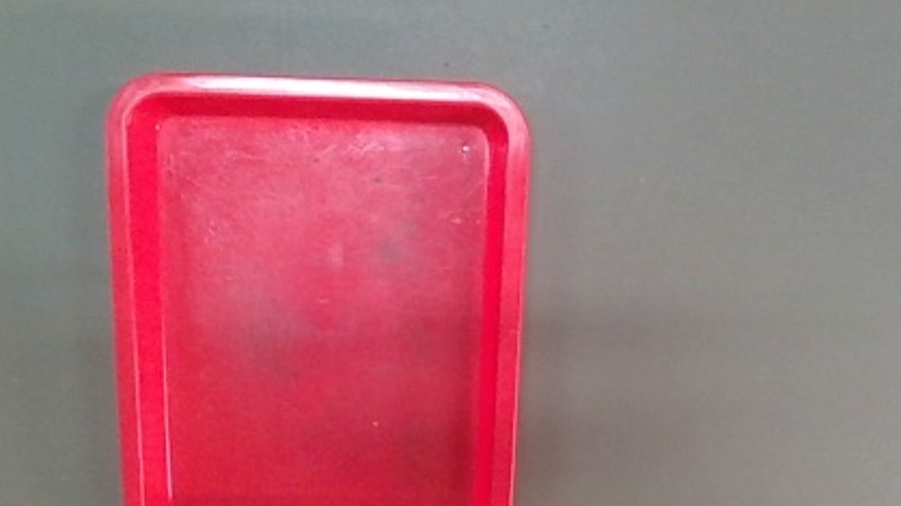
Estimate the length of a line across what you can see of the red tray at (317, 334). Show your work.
Real size ≈ 26.7 cm
Edge pixels: (114, 322), (522, 329)
Apparent size = √((522 − 114)² + (329 − 322)²) = 408 px
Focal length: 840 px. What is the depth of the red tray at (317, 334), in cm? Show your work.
Distance from the camera = focal length × real size / apparent size = 840 × 26.7 / 408 = 55.0 cm
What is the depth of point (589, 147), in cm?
55.5
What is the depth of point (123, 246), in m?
0.534
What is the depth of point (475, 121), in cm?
54.0
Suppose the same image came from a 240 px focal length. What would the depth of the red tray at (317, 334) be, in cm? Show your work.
Distance from the camera = focal length × real size / apparent size = 240 × 26.7 / 408 = 15.7 cm
